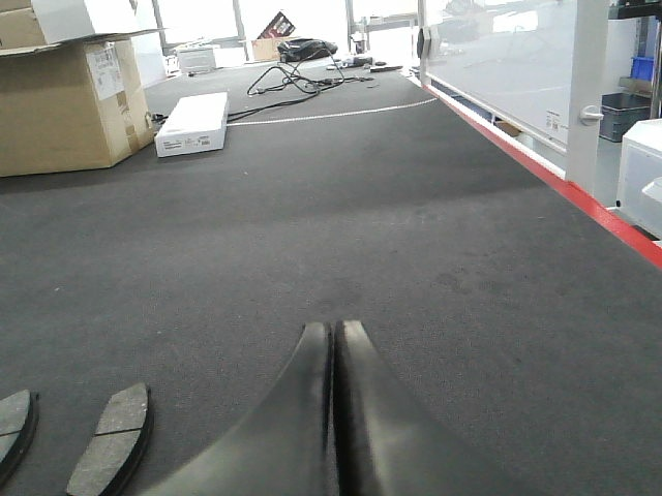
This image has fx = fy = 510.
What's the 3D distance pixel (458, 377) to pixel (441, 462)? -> 32.8 centimetres
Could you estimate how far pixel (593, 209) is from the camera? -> 63.1 centimetres
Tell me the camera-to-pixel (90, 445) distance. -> 33.5 centimetres
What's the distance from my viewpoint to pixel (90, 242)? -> 70.2 centimetres
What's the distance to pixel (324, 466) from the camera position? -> 8.5 centimetres
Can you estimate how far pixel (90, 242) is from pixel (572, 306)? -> 59.6 centimetres
